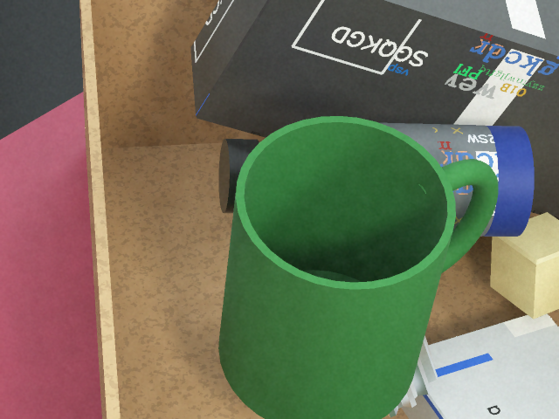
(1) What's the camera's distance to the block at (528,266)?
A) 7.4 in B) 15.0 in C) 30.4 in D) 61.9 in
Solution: C)
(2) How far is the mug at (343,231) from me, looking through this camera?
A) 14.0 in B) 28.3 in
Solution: B)
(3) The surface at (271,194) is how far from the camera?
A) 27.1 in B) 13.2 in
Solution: A)
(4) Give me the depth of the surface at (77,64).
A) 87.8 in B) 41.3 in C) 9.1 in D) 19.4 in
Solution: A)
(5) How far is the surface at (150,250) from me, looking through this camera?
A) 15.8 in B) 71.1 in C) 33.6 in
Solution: C)
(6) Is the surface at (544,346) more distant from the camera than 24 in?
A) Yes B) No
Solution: A)
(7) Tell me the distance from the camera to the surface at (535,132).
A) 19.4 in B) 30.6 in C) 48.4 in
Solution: B)
